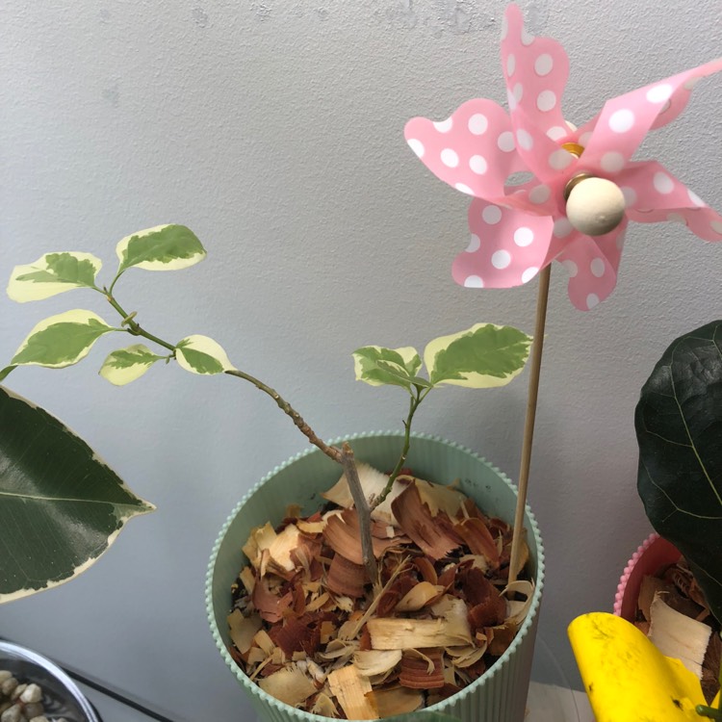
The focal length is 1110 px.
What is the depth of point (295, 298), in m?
0.550
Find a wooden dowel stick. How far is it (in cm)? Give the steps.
Pixel: (529, 420)
Edge pixels: (509, 581), (550, 264)
Apparent size = sqrt((550 - 509)^2 + (581 - 264)^2) = 320 px
Actual size ≈ 12.3 cm
Depth = focal length * actual size / apparent size = 1110 * 12.3 / 320 = 42.7 cm
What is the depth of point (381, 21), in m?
0.458
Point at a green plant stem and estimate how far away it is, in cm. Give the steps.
Pixel: (405, 447)
Edge pixels: (373, 510), (426, 389)
Apparent size = sqrt((426 - 373)^2 + (510 - 389)^2) = 132 px
Actual size ≈ 5.6 cm
Depth = focal length * actual size / apparent size = 1110 * 5.6 / 132 = 47.1 cm
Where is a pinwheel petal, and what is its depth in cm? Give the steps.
Pixel: (536, 95)
Edge pixels: (515, 5), (550, 176)
Apparent size = sqrt((550 - 515)^2 + (176 - 5)^2) = 175 px
Actual size ≈ 5.9 cm
Depth = focal length * actual size / apparent size = 1110 * 5.9 / 175 = 37.4 cm
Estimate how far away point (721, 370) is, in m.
0.426
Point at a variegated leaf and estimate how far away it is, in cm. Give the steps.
Pixel: (477, 356)
Edge pixels: (426, 364), (528, 348)
Apparent size = sqrt((528 - 426)^2 + (364 - 348)^2) = 103 px
Actual size ≈ 4.3 cm
Depth = focal length * actual size / apparent size = 1110 * 4.3 / 103 = 46.3 cm
